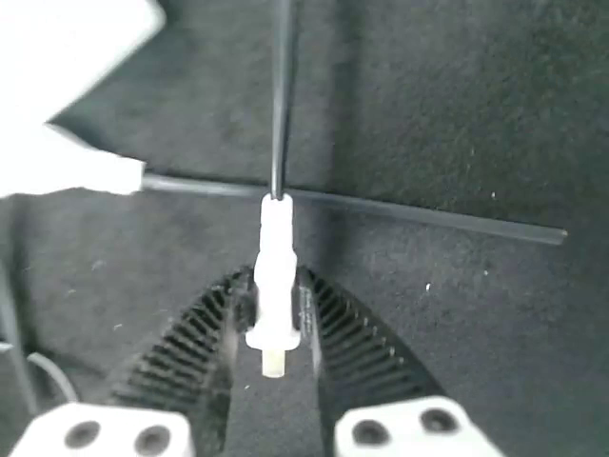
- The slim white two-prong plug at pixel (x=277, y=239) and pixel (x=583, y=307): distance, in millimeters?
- 111 mm
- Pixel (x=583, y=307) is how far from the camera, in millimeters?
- 150 mm
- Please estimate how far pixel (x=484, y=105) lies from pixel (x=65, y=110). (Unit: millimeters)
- 121 mm
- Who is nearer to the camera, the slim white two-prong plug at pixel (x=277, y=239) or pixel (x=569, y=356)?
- the slim white two-prong plug at pixel (x=277, y=239)
